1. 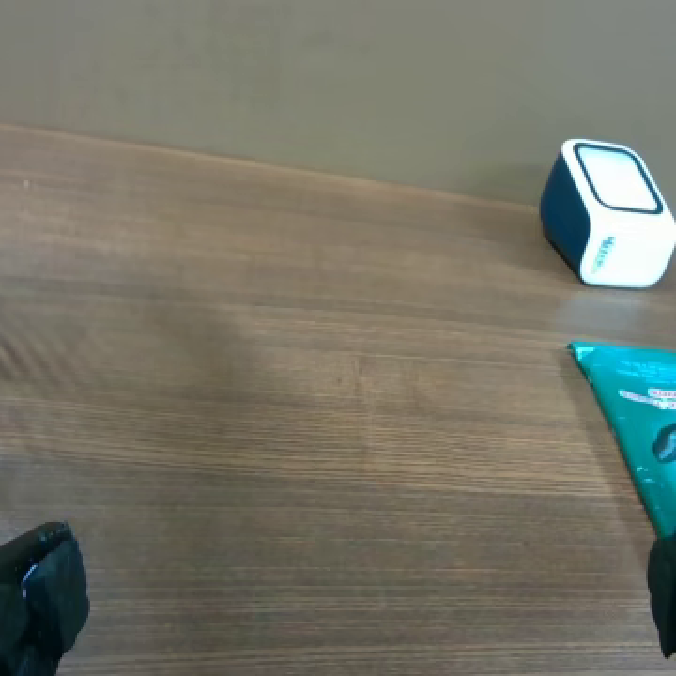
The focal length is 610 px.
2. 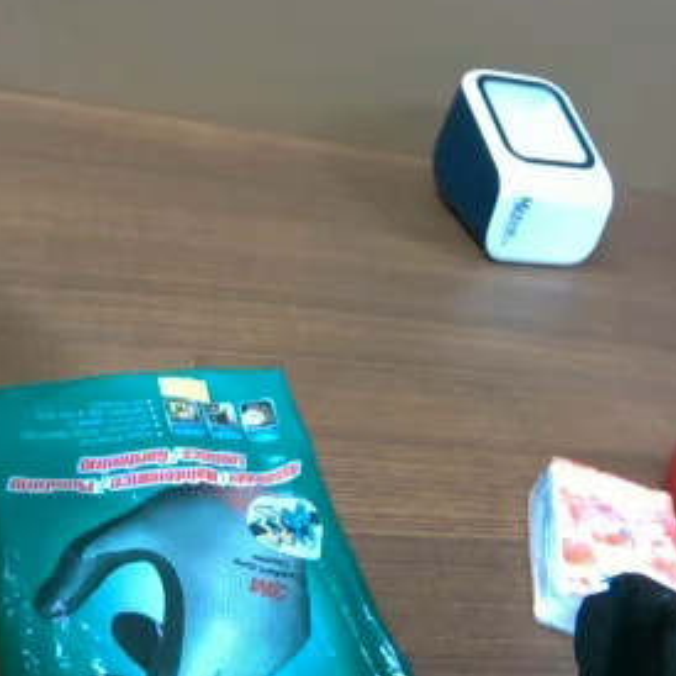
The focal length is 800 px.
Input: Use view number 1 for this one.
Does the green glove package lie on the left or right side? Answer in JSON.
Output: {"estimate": "right"}
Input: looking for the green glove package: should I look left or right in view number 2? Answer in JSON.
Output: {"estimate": "left"}
